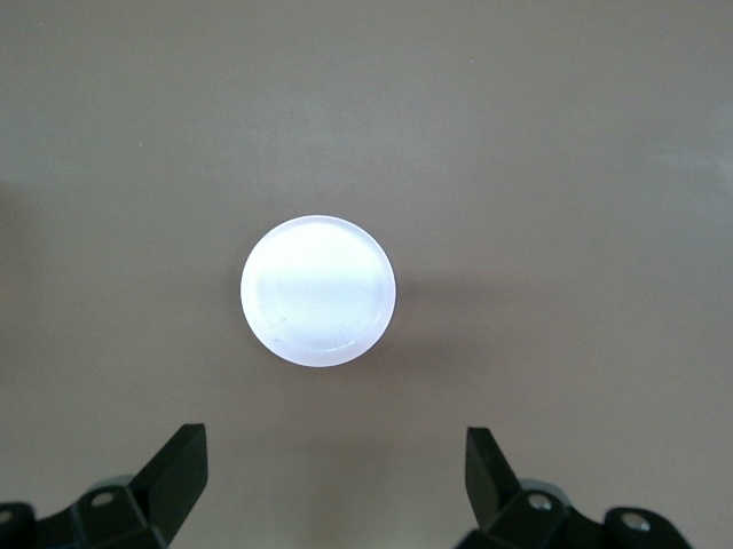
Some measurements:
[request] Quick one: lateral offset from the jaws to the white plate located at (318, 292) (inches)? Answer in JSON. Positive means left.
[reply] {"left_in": 1.9}
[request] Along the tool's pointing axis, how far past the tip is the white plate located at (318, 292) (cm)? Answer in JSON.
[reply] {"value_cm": 38.8}
